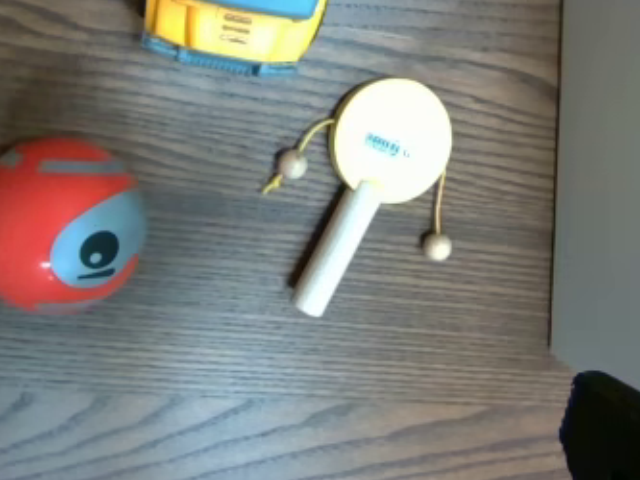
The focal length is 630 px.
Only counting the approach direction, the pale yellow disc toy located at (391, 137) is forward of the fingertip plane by 15.8 cm.
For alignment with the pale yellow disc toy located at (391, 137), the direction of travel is right.
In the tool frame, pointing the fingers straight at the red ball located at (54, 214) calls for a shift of 6.2 cm to the left and 2.1 cm down.
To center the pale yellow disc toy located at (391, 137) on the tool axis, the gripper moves 5.0 cm to the right and 2.5 cm down.
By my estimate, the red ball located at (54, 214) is 18.5 cm from the camera.
